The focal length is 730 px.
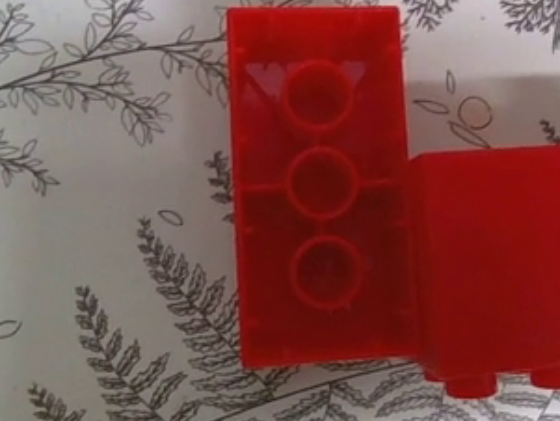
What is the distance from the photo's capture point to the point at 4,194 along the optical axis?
5.87 inches

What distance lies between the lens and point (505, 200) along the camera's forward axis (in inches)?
4.79

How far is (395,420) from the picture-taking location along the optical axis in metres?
0.150

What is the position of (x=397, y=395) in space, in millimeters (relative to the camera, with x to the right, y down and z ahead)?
(25, 39, 150)

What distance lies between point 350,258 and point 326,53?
0.124 feet

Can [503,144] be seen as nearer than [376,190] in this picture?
No

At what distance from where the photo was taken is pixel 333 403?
0.491 ft

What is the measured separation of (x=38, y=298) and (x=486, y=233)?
0.289 feet

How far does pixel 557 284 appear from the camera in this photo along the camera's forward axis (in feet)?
0.398

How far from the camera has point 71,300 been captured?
0.487 feet

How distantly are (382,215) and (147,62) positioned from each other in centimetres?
5.9

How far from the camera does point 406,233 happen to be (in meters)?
0.128

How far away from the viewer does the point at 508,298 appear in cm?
12.1

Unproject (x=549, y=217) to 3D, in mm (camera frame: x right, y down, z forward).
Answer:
(47, 1, 122)

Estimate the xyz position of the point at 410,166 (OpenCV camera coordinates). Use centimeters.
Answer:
(2.3, -0.8, 12.7)

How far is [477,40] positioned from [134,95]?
0.074 m

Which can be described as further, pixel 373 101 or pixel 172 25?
pixel 172 25

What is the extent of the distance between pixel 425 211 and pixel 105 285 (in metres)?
0.067

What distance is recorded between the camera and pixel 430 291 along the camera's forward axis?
12.1 centimetres

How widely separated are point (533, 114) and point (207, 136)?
7.1 centimetres
